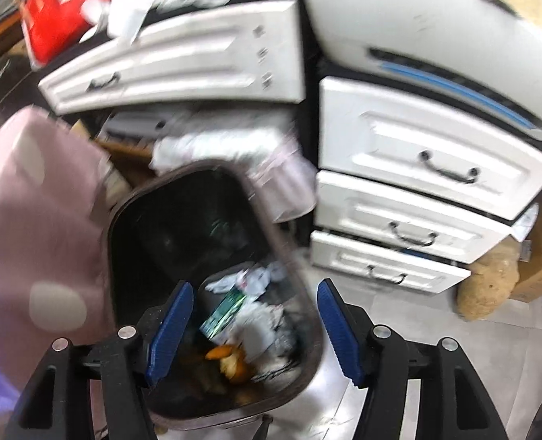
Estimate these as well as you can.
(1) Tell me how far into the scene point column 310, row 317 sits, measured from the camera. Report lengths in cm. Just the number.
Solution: 19.5
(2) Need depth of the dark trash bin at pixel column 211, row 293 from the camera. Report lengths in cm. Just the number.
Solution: 50.9
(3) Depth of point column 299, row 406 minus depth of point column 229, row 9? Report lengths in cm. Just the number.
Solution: 34.1
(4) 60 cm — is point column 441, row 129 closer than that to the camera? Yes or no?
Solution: yes
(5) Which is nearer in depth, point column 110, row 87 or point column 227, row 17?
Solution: point column 227, row 17
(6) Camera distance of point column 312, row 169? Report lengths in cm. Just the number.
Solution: 42.1
